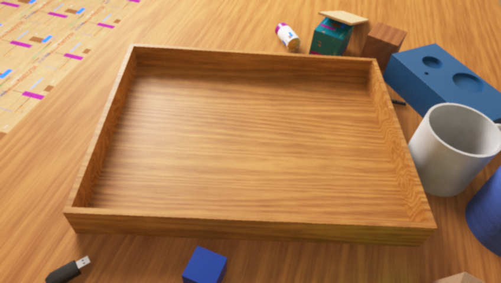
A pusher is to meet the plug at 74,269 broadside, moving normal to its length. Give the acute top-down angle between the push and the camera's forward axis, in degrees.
36°.
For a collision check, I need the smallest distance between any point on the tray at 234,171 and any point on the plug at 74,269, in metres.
0.028 m.
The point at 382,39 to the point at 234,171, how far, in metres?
0.338 m.
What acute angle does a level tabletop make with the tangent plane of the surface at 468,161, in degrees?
90°.
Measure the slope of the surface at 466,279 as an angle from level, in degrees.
16°.
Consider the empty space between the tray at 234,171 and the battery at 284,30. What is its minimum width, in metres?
0.067 m.
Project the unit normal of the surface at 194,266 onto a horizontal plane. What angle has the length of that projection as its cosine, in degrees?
90°.
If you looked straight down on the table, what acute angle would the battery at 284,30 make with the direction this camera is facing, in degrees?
27°.
